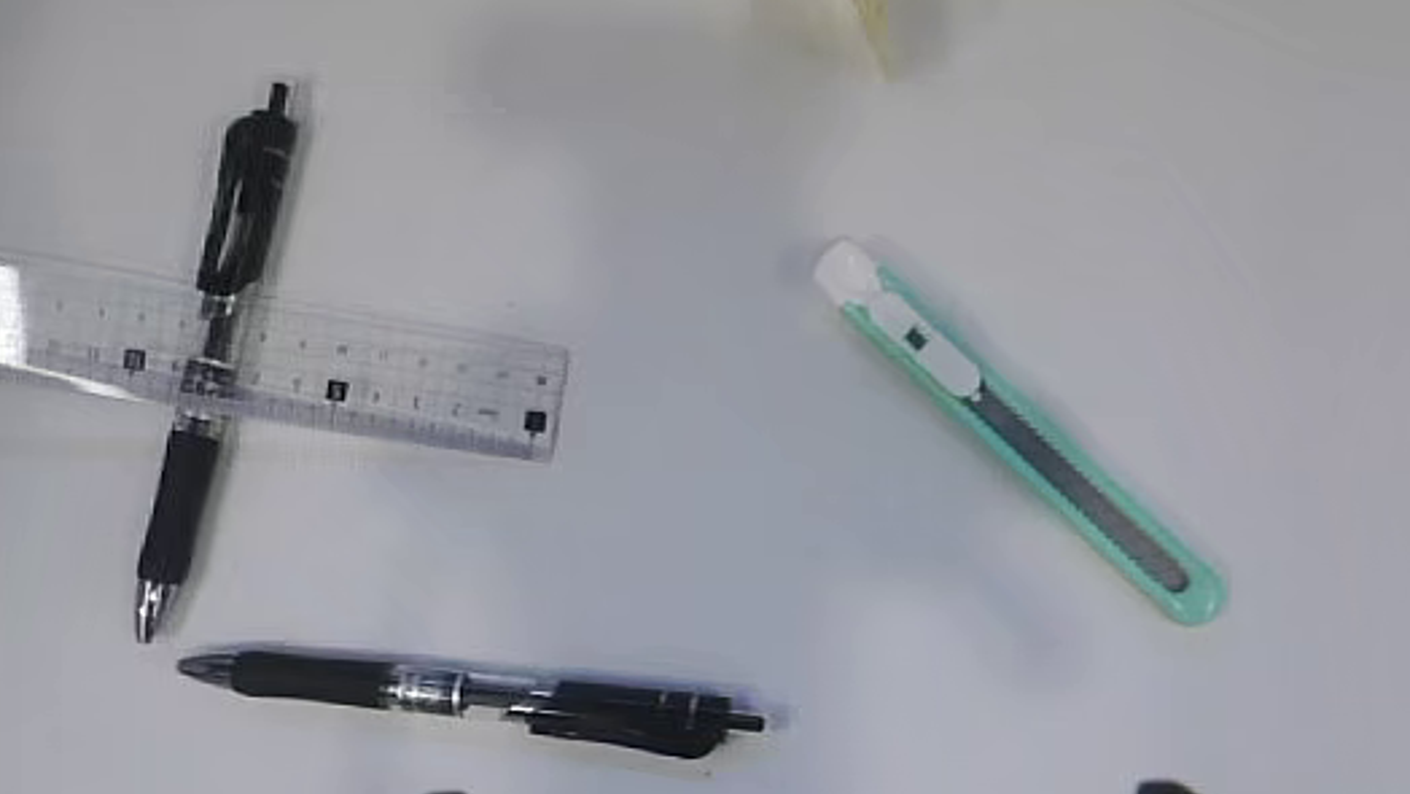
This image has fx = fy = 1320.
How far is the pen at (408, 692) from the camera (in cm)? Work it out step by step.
Real size ~ 14.4 cm
Edge pixels: (178, 665), (747, 732)
Apparent size = sqrt((747 - 178)**2 + (732 - 665)**2) = 573 px
Depth = focal length * real size / apparent size = 1320 * 14.4 / 573 = 33.2 cm
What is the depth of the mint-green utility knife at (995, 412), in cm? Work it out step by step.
Real size ~ 12.7 cm
Edge pixels: (825, 253), (1213, 615)
Apparent size = sqrt((1213 - 825)**2 + (615 - 253)**2) = 531 px
Depth = focal length * real size / apparent size = 1320 * 12.7 / 531 = 31.6 cm
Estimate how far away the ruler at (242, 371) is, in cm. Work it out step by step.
Real size ~ 3.1 cm
Edge pixels: (236, 415), (255, 295)
Apparent size = sqrt((255 - 236)**2 + (415 - 295)**2) = 121 px
Depth = focal length * real size / apparent size = 1320 * 3.1 / 121 = 33.8 cm
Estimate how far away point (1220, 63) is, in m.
0.331
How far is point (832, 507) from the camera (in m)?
0.330
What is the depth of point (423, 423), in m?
0.339
